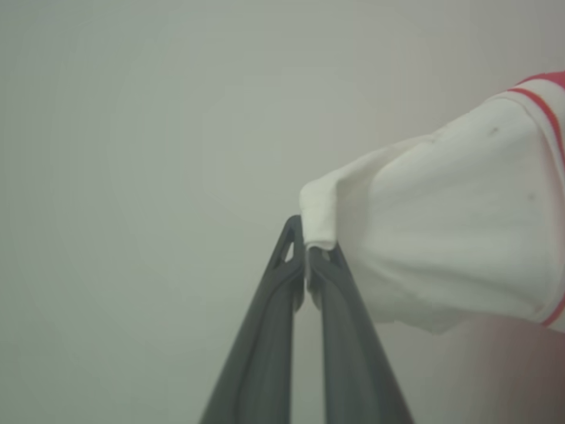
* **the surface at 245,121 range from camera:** 348 mm.
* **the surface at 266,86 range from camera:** 344 mm.
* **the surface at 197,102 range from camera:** 347 mm.
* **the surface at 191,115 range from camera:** 347 mm.
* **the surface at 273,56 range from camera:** 342 mm.
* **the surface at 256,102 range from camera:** 345 mm.
